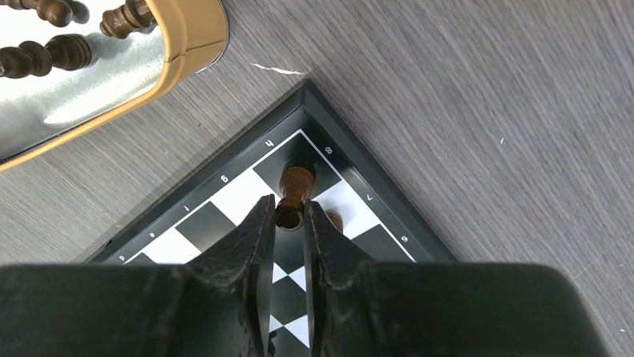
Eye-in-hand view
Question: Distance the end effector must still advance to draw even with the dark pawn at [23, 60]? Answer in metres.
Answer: 0.037 metres

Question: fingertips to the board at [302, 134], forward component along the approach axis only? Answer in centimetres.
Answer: 3.1 centimetres

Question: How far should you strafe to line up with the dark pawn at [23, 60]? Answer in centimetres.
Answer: left: 10.6 centimetres

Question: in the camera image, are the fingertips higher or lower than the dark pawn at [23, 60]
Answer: lower

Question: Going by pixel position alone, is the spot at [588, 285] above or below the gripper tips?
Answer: below

